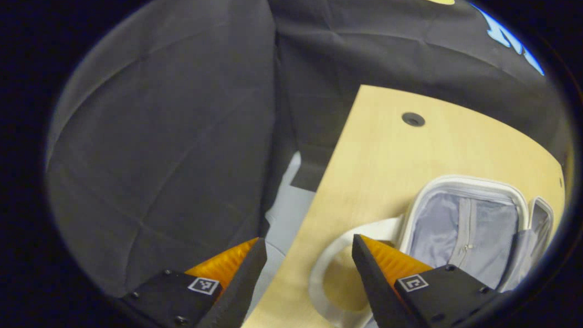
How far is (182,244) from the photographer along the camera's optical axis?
1.638ft

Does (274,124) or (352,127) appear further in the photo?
(274,124)

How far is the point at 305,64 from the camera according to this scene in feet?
2.449

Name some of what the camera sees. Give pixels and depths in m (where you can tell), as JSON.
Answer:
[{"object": "suitcase", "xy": [468, 230]}, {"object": "table", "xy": [379, 153], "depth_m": 0.311}]

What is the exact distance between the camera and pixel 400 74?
542 millimetres

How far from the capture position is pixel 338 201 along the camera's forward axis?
267 mm

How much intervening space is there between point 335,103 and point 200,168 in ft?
2.338

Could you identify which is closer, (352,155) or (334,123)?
(352,155)

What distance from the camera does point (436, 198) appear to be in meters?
0.185

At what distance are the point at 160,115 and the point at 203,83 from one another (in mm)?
187

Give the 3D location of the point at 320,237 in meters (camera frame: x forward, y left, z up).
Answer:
(0.234, -0.041, -0.122)

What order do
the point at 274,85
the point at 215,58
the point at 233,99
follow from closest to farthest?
the point at 215,58 < the point at 233,99 < the point at 274,85

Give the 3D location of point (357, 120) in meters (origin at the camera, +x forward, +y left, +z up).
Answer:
(0.385, -0.154, 0.119)

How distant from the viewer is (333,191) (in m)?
0.281

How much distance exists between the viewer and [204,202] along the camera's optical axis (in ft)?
1.923

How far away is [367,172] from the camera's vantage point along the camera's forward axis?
0.947ft

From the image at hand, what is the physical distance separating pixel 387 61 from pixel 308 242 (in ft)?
2.539

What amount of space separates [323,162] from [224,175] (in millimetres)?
705
